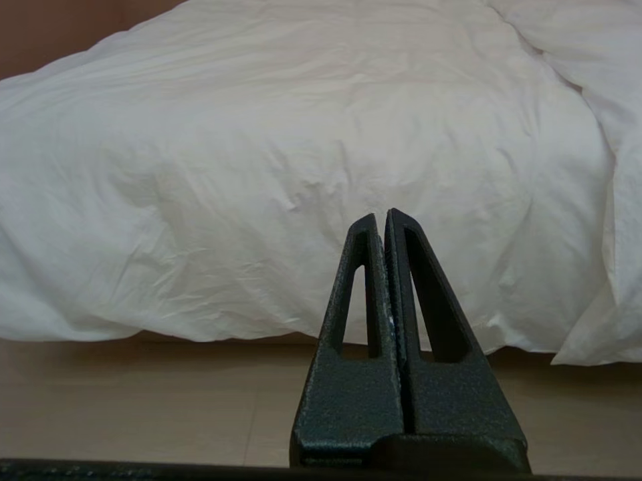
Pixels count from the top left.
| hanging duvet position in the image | (262,166) |
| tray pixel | Not visible. |
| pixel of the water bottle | Not in view. |
